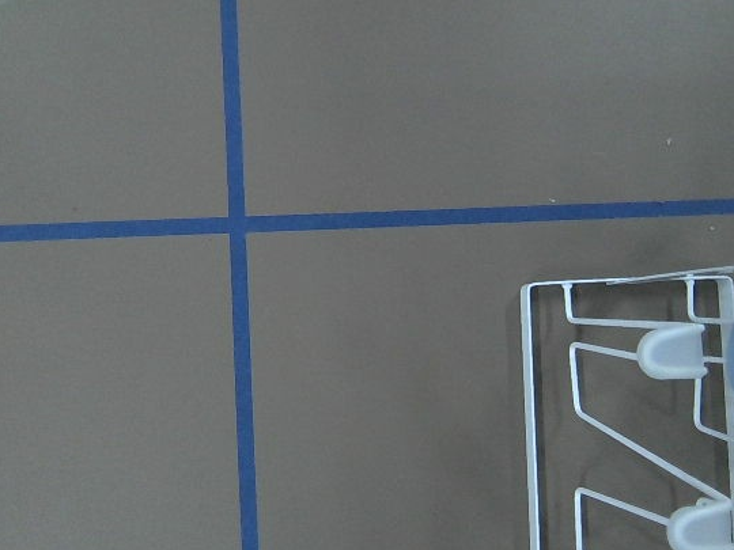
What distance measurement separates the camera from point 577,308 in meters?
0.403

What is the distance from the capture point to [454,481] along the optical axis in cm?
39.1

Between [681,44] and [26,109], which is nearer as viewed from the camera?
[26,109]

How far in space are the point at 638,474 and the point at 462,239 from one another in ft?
0.612

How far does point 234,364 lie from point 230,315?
31mm

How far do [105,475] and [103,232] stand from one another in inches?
5.89

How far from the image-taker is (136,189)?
0.394 meters

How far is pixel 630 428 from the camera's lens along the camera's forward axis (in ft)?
1.309

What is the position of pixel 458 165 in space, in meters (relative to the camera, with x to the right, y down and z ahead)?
(0.059, -0.070, 0.406)

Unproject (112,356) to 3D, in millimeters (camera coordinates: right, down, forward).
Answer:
(-157, 50, 386)

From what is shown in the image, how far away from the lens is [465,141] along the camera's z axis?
0.407 meters

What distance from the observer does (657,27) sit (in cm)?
41.9

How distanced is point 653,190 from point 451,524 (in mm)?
250

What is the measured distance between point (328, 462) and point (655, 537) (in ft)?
0.699

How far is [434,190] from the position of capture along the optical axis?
15.90 inches

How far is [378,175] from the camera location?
40.3 cm

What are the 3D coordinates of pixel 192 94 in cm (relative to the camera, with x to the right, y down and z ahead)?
(-11.0, -11.3, 40.0)

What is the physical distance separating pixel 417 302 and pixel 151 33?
0.238 m

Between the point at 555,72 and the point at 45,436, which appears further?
the point at 555,72

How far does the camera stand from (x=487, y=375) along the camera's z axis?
397 millimetres
